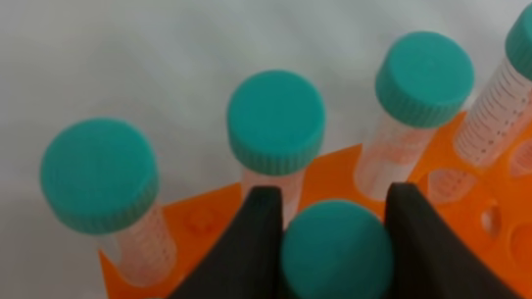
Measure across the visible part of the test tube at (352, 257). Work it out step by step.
Actual size ≈ 1.9 cm
Edge pixels: (281, 257), (392, 257)
Size in the image = 392 - 281 = 111 px
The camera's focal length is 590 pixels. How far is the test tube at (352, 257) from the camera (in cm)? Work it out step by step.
Distance from the camera = focal length × actual size / size in the image = 590 × 1.9 / 111 = 10.1 cm
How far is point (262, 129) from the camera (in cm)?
13.1
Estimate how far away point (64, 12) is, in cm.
28.7
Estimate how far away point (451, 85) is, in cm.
14.1
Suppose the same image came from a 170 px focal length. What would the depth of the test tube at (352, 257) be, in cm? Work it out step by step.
Distance from the camera = focal length × actual size / size in the image = 170 × 1.9 / 111 = 2.9 cm
